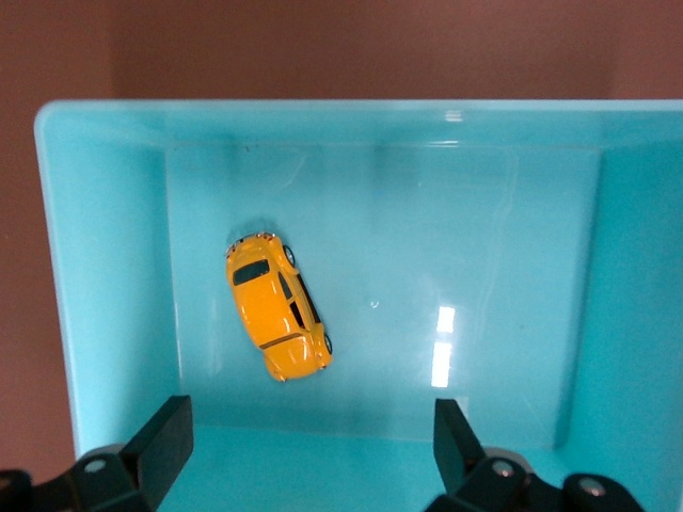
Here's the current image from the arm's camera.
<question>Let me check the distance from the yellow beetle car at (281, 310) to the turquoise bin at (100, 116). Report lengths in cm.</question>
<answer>14.6</answer>
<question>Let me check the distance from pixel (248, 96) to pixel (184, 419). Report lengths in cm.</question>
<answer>21.5</answer>
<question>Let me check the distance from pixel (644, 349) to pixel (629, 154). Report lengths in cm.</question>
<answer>11.3</answer>
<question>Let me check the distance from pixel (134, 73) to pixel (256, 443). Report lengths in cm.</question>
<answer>28.0</answer>
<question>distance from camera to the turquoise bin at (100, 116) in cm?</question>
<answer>20.1</answer>
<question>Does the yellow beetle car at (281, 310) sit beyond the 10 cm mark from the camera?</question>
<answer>Yes.</answer>
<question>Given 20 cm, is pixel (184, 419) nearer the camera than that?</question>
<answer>Yes.</answer>
